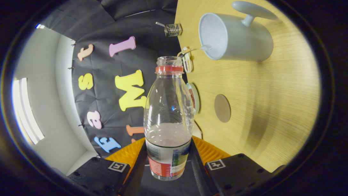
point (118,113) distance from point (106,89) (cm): 29.2
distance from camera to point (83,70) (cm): 85.5
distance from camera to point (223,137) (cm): 31.8
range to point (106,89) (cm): 86.2
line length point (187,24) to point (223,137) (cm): 58.0
